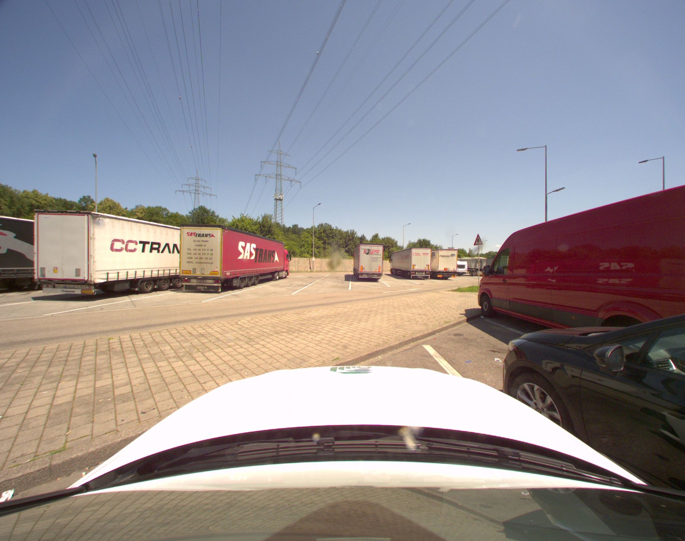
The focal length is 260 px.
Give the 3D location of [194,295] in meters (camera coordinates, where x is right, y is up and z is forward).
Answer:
(-8.62, -1.48, 14.42)

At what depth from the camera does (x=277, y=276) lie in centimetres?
2664

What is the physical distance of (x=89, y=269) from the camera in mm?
11425

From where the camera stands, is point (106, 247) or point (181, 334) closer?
point (181, 334)

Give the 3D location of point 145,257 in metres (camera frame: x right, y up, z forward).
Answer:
(-11.32, 0.63, 14.37)

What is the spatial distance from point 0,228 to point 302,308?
16605 millimetres

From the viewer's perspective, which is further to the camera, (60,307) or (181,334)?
(60,307)

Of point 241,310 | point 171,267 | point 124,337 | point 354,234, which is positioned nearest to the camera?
point 124,337

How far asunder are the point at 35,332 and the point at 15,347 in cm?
183

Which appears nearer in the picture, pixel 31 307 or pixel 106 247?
pixel 31 307

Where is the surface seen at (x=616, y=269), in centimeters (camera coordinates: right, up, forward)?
(402, -1, 383)

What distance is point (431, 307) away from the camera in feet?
30.5

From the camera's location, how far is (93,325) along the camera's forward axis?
7067 mm

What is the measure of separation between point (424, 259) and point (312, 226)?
3135 cm

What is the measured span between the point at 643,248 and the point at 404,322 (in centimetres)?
445

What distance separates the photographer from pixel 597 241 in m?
4.18

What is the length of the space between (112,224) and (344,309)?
12.4m

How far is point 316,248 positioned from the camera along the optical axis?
5271 cm

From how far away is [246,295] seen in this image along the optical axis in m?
14.9

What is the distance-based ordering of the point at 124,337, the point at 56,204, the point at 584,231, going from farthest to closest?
the point at 56,204 → the point at 124,337 → the point at 584,231

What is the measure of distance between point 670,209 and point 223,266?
1661cm

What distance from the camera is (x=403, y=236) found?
68.7m

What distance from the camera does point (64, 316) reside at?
8.70 meters
